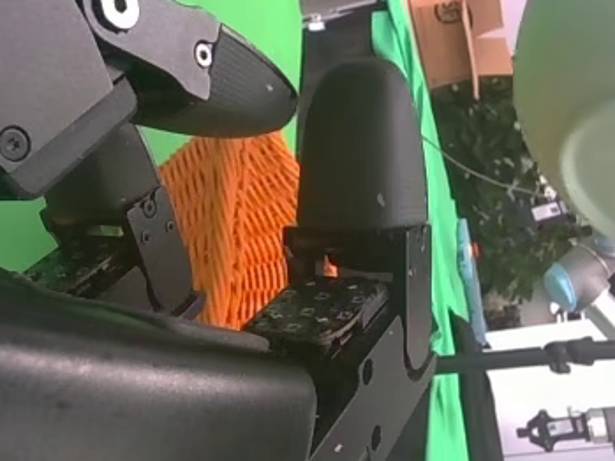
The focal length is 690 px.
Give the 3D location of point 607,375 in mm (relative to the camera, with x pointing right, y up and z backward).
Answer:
(793, -384, -1791)

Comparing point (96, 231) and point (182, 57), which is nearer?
point (182, 57)

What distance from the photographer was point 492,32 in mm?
2569

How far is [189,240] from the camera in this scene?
1.092ft

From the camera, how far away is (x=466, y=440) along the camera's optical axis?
1.13 meters

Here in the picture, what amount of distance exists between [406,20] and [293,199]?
108.9cm

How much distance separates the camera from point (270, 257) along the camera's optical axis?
1.621ft

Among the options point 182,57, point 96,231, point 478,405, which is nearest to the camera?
point 182,57

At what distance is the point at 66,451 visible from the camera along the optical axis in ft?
0.24

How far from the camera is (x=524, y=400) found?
177.9cm

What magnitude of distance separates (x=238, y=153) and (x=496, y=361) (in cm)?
66.3

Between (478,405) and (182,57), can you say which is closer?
(182,57)

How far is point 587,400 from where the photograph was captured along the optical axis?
69.81 inches

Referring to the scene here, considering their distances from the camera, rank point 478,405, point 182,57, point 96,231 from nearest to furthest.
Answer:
point 182,57 < point 96,231 < point 478,405

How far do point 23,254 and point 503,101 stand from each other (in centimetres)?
434.4

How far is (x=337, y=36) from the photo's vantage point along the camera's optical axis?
1.32 m

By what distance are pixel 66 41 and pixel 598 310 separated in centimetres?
167.1

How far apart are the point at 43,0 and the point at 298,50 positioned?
782mm

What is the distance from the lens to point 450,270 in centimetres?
138.3

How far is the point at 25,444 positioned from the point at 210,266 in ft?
0.78

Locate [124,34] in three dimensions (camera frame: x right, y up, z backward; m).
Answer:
(-0.031, 0.033, -0.116)

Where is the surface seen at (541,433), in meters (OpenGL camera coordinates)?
(0.495, -0.430, -1.438)
